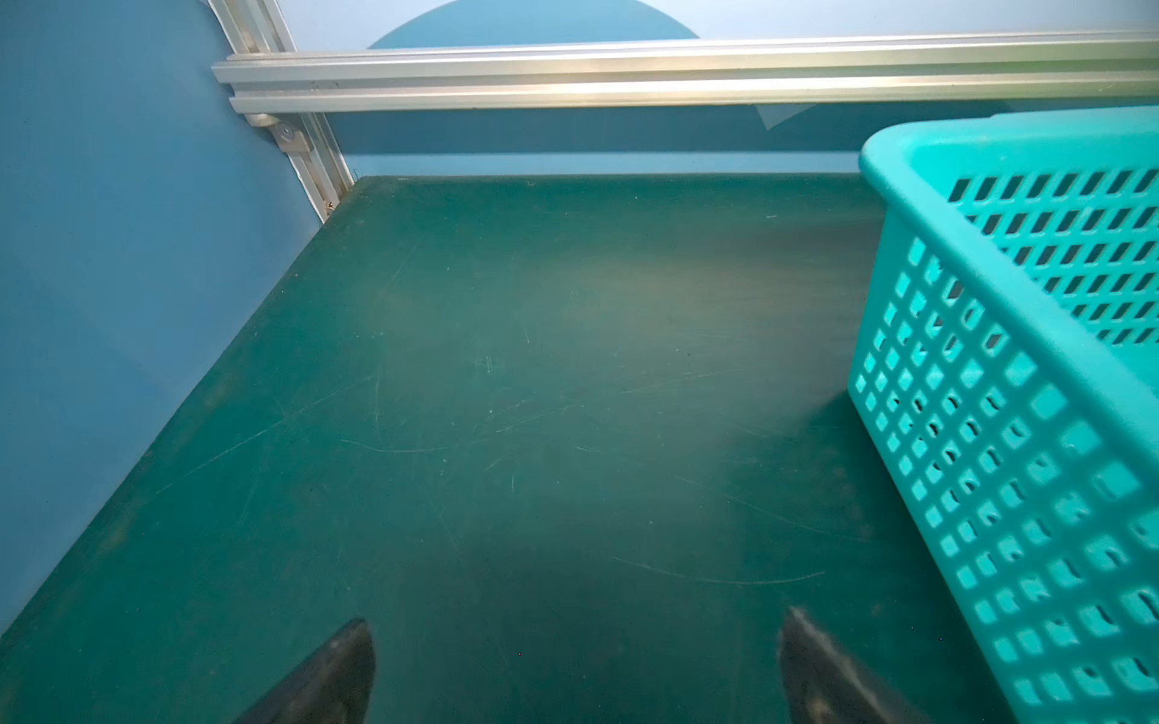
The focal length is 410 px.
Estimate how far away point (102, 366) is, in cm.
23.9
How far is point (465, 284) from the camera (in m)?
0.278
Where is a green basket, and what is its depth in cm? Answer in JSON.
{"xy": [1004, 378], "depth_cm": 11.3}
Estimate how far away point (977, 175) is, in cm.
15.4
